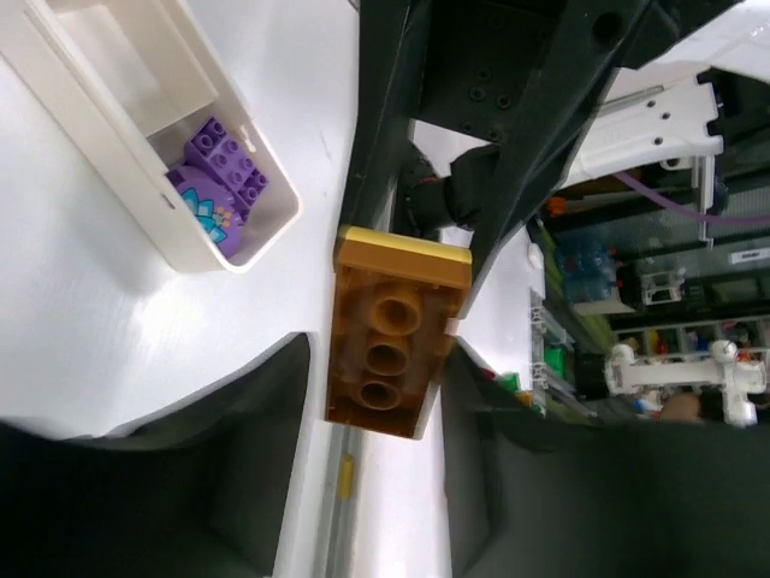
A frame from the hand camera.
Verify: width of the orange lego near <402, 285> > 1.4 cm? True or false?
true
How far away does the orange lego near <402, 285> sit from the point where this was shot?
11.6 cm
Along the viewing direction, how far away is the white container?
32.6 cm
